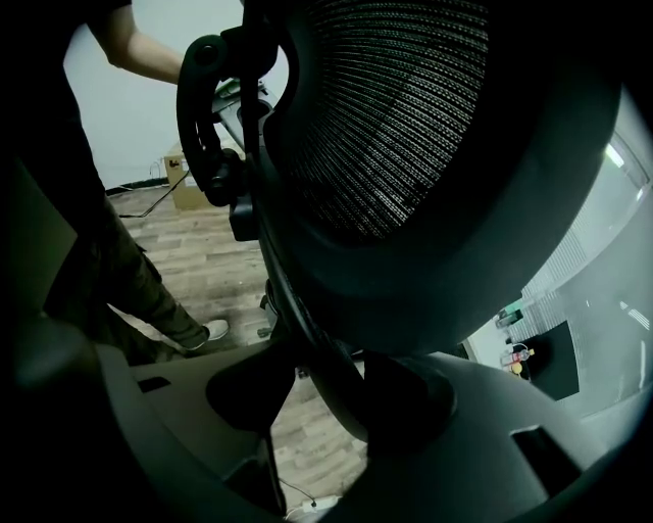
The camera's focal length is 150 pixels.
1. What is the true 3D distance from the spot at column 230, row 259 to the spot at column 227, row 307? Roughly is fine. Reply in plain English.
The spot at column 230, row 259 and the spot at column 227, row 307 are 384 millimeters apart.
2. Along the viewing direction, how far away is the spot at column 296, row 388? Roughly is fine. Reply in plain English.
The camera sees the spot at column 296, row 388 at a depth of 784 millimeters.
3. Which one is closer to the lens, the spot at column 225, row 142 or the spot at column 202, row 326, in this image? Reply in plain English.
Of the spot at column 225, row 142 and the spot at column 202, row 326, the lower depth value goes to the spot at column 202, row 326.
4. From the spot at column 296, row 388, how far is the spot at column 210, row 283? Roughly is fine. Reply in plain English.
Straight-line distance, the spot at column 296, row 388 to the spot at column 210, row 283: 906 millimeters.
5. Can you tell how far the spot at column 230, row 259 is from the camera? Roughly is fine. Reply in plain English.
In this image, the depth of the spot at column 230, row 259 is roughly 1087 millimeters.
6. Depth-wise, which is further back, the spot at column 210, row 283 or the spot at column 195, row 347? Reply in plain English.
For the spot at column 210, row 283 versus the spot at column 195, row 347, the deeper object is the spot at column 210, row 283.
